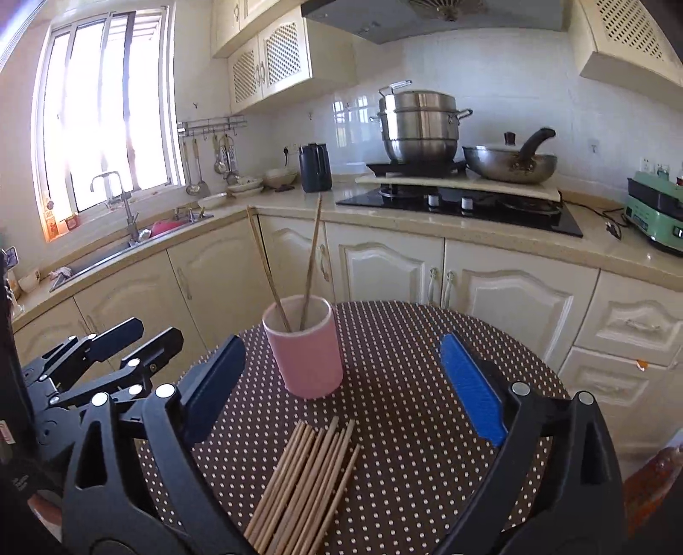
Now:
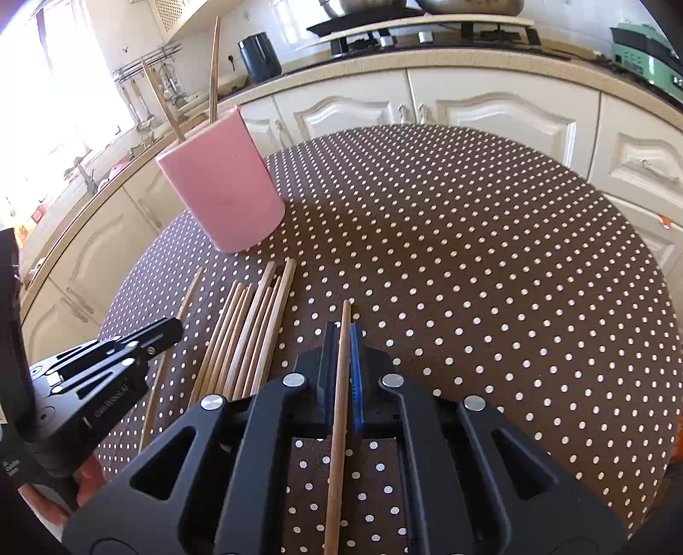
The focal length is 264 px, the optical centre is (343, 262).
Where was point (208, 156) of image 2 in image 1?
[310, 346]
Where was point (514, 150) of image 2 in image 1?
[509, 348]
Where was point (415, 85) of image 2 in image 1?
[449, 253]
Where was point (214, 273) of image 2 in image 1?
[287, 408]
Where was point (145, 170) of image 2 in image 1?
[191, 243]
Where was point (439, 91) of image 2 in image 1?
[467, 262]
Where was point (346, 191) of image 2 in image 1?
[389, 373]
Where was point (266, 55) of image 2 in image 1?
[322, 169]
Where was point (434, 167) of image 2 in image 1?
hidden
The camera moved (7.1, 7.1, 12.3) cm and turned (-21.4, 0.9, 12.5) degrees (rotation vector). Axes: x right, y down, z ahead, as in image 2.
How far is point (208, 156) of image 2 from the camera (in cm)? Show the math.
In image 1: (310, 346)
Lens distortion: too large to triangulate
Estimated depth ~ 16.7 cm
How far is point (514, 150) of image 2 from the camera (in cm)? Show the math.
In image 1: (509, 348)
Lens distortion: too large to triangulate
Estimated depth ~ 22.7 cm
